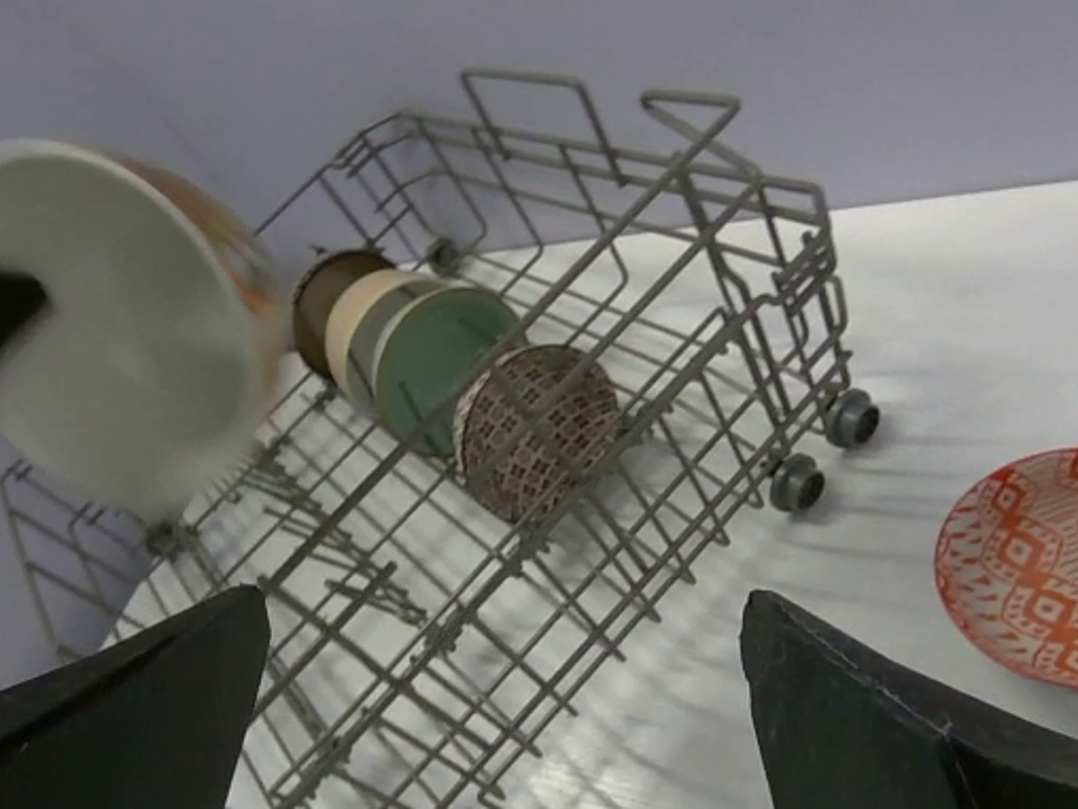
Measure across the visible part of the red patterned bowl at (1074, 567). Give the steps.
Physical size ≈ 10.7 cm
Opposite edges: (1062, 449), (1062, 684)
Size in pixels = 684 - 449 = 235 px
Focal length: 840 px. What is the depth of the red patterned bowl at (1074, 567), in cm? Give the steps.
Depth = focal length * physical size / size in pixels = 840 * 10.7 / 235 = 38.2 cm
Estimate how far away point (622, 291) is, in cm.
67.2
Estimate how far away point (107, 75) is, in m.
0.783
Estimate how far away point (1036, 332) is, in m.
0.483
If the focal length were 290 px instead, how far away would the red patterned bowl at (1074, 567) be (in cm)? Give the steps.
Depth = focal length * physical size / size in pixels = 290 * 10.7 / 235 = 13.2 cm
